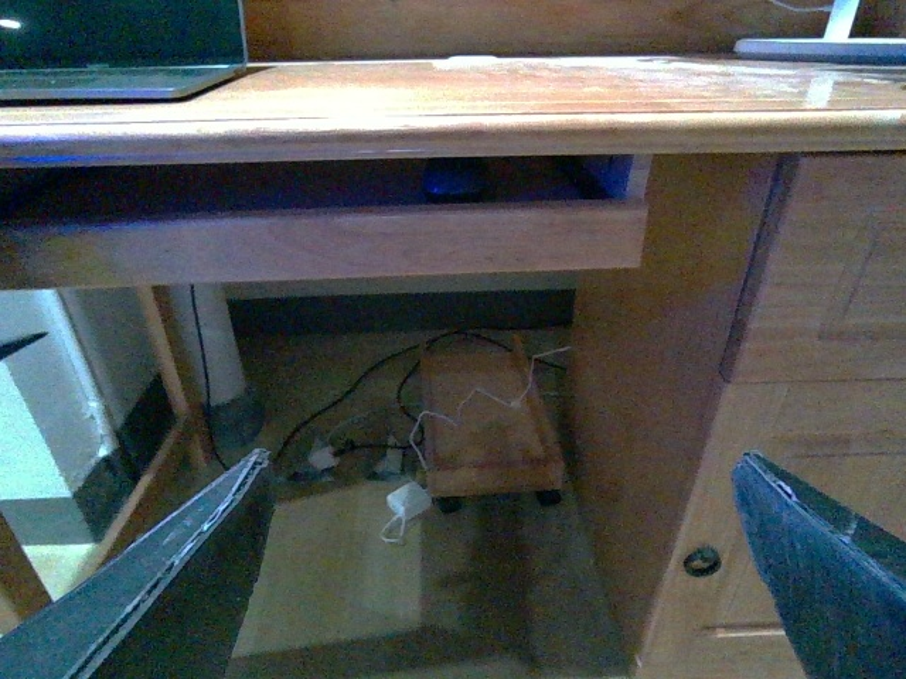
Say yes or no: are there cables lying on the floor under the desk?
Yes, there are cables.
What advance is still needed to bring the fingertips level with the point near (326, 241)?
0.31 metres
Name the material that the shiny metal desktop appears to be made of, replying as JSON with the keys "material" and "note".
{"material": "wood", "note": "The desktop is not shiny metal; it looks like brown wood."}
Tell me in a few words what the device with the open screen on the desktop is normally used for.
computing work, such as typing and browsing
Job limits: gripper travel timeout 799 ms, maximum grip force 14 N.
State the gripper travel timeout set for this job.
The gripper travel timeout is 799 ms.
